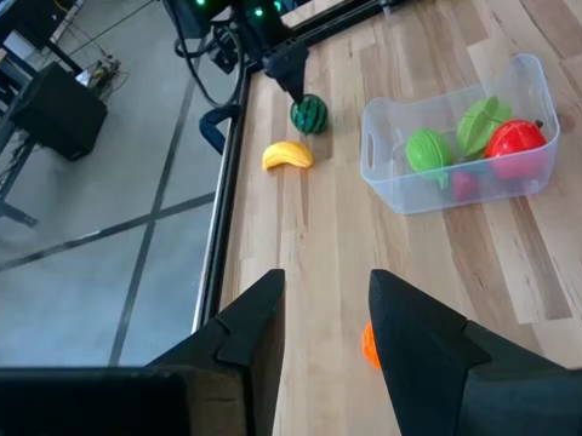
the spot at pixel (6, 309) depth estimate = 2.623 m
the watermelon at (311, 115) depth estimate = 0.611 m
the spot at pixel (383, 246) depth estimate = 0.479 m
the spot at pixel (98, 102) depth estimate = 3.419 m
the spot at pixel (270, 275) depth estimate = 0.103 m
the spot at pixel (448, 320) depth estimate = 0.075 m
